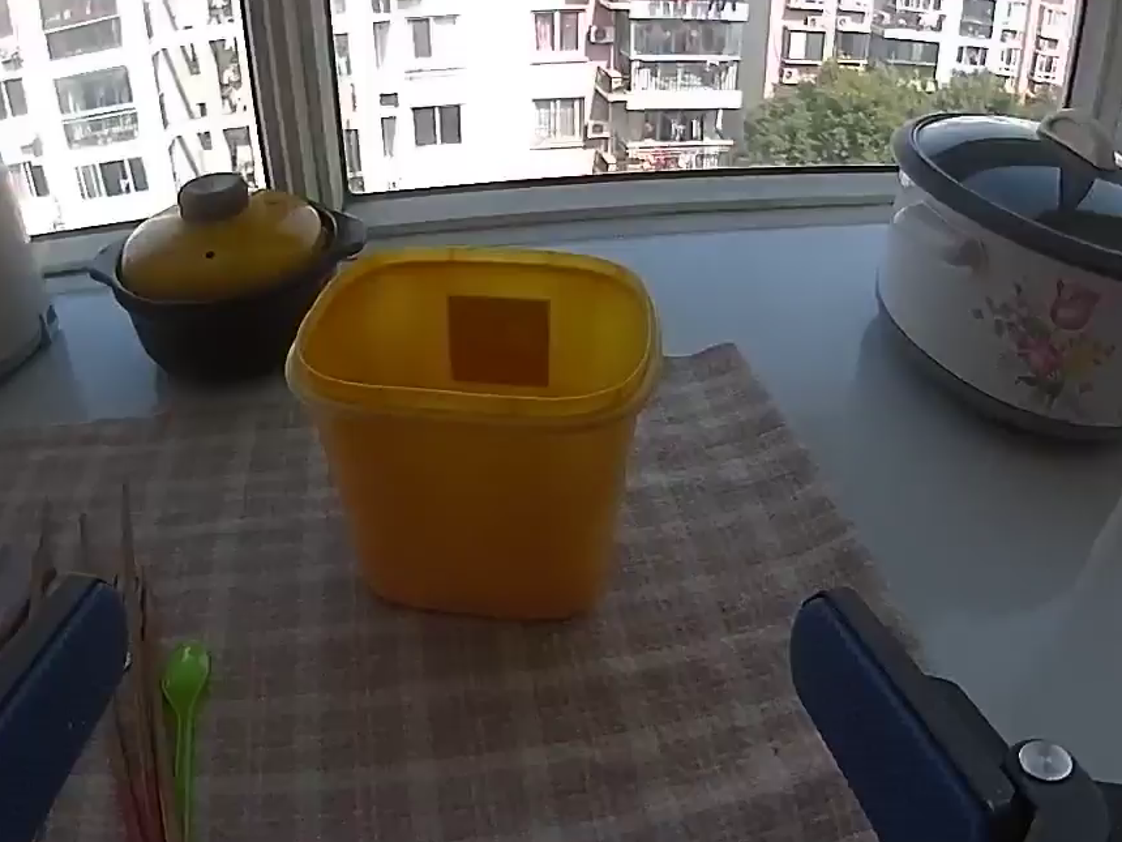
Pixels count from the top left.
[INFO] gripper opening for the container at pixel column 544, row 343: 12.0 centimeters.
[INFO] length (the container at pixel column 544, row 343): 16.9 centimeters.
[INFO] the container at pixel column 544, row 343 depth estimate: 38.9 centimeters.
